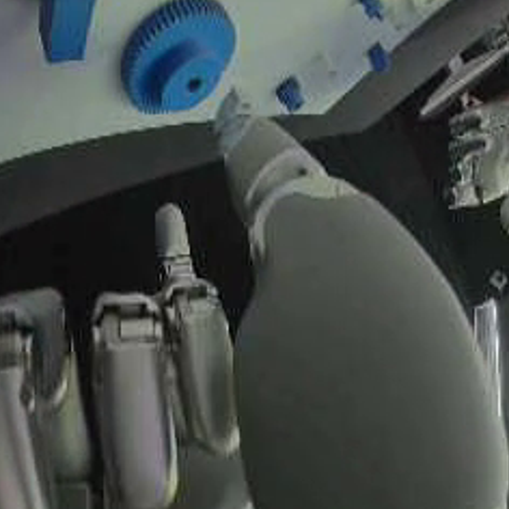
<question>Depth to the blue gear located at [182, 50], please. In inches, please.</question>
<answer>I'd estimate 4.5 inches.</answer>
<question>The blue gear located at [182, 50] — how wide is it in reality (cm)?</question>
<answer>It's about 5.5 centimeters across.</answer>
